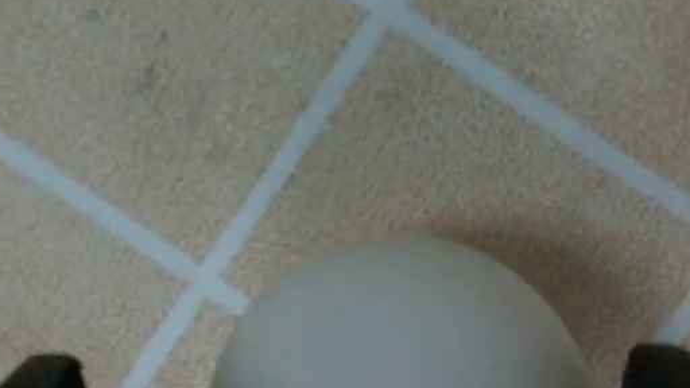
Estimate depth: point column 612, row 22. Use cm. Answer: 13.5 cm
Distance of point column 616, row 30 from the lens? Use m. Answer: 0.135 m
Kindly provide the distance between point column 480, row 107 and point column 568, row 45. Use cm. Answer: 1.2 cm
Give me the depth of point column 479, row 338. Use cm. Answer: 11.5 cm
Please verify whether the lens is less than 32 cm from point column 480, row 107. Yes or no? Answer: Yes
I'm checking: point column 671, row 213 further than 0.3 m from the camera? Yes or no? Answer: No
